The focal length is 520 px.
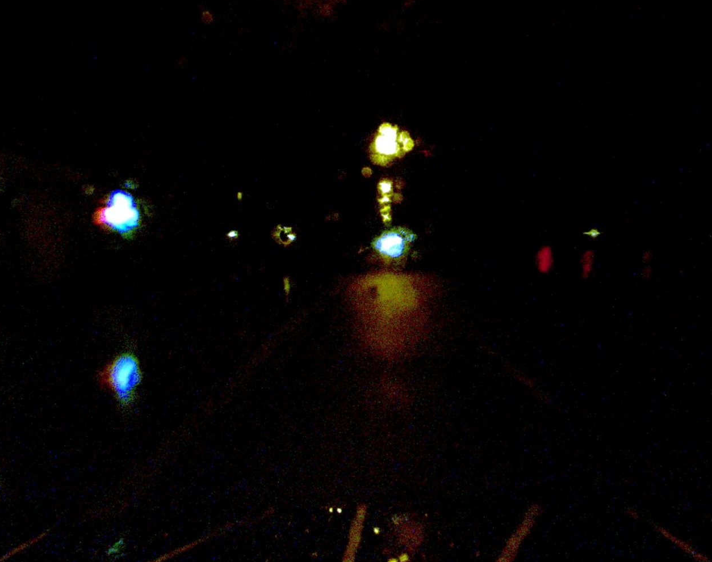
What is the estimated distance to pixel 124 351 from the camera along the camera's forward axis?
938cm

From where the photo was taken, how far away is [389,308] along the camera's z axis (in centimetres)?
1132

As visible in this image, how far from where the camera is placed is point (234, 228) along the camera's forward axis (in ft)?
124

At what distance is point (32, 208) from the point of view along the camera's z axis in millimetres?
13944

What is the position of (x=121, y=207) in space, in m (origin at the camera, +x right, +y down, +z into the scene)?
(-7.99, -2.52, 17.68)

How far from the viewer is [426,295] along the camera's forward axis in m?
13.8

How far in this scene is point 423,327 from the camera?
891 cm

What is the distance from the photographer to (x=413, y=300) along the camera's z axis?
1278cm

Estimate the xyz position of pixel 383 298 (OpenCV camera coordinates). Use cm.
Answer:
(76, 42, 1367)

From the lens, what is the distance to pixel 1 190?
1292 cm

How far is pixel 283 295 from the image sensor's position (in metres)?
16.9
